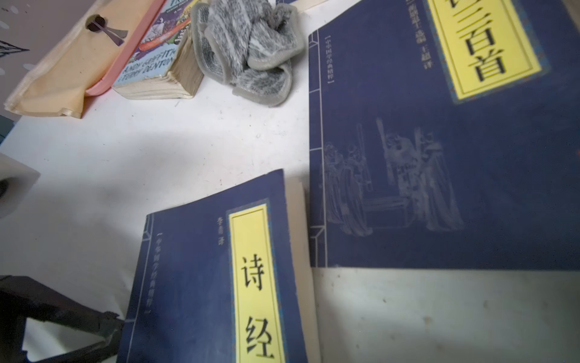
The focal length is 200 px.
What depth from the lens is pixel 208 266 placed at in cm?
10.1

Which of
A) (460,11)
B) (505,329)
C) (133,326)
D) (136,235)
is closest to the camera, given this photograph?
(505,329)

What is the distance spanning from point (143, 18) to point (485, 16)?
37.4cm

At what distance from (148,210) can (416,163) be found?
0.604 ft

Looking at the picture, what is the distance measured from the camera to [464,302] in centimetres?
7.6

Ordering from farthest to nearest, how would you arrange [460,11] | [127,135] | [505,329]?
1. [127,135]
2. [460,11]
3. [505,329]

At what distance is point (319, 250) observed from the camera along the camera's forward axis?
0.322ft

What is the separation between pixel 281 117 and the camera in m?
0.138

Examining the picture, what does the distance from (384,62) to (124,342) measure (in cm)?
20.8

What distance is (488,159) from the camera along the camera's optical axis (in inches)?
3.14

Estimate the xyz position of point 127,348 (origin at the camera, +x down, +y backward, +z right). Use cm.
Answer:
(8.5, -11.6, -9.2)

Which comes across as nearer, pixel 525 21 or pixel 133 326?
pixel 525 21

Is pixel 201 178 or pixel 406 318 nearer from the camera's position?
pixel 406 318

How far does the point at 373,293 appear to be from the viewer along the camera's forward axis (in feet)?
0.284

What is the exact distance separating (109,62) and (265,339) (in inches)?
14.74

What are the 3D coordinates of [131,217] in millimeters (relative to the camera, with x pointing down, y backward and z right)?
(22, -167, -129)

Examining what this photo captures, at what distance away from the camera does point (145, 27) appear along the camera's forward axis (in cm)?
27.1

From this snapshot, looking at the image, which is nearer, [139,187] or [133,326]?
[133,326]

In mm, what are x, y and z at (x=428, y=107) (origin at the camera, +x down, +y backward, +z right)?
(-34, -93, 65)

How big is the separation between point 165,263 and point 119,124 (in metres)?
0.190

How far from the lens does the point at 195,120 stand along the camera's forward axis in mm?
177

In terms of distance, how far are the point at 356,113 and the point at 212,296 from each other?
11.1 cm

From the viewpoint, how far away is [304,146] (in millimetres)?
122
